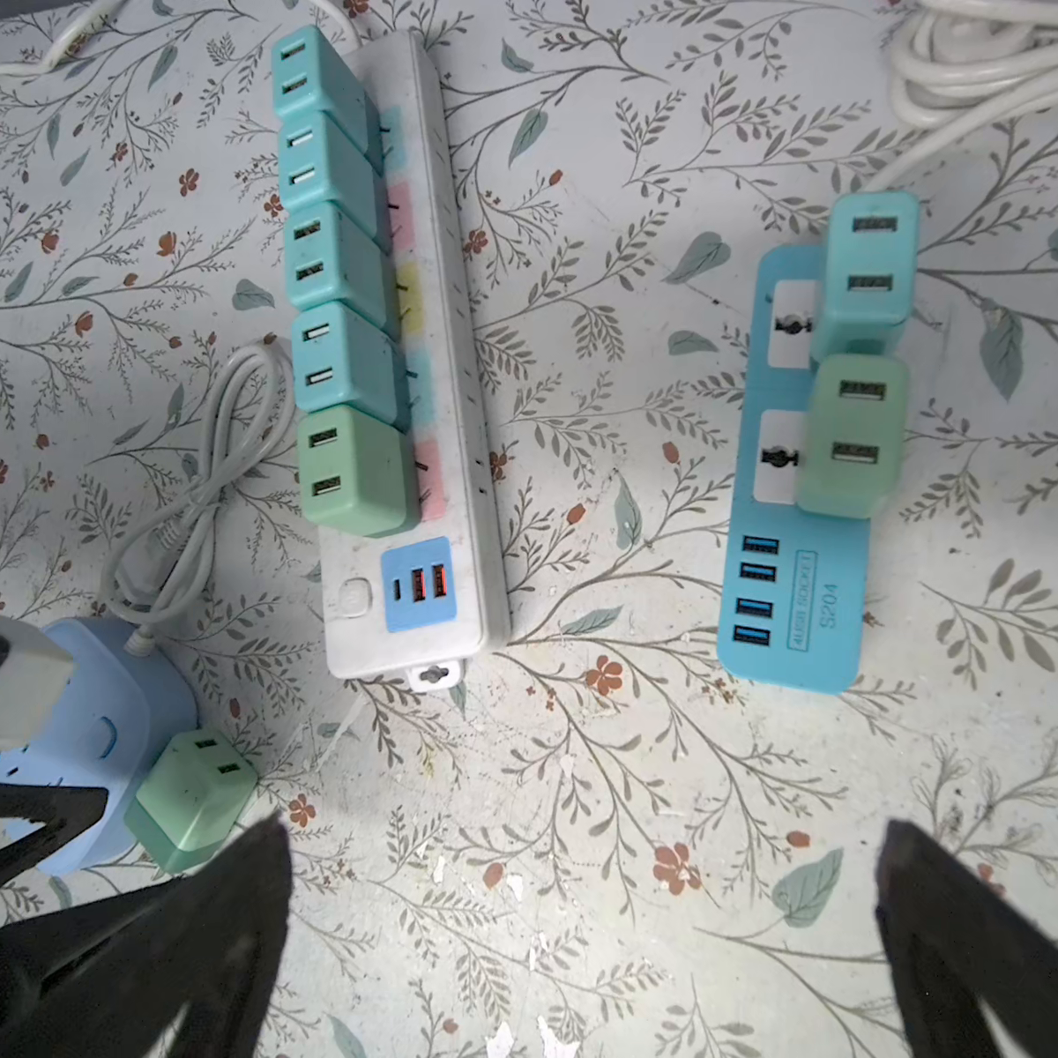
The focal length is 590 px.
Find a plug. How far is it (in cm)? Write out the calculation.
Location: (860, 394)
Edges: (806, 428), (902, 442)
Span in pixels = √((902 - 806)² + (442 - 428)²) = 97 px
Real span ≈ 2.7 cm
Depth = focal length · real span / span in pixels = 590 · 2.7 / 97 = 16.4 cm
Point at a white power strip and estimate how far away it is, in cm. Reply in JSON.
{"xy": [390, 63], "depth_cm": 30.5}
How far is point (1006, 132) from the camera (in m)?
0.250
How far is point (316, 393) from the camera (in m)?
0.231
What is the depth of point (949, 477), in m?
0.235
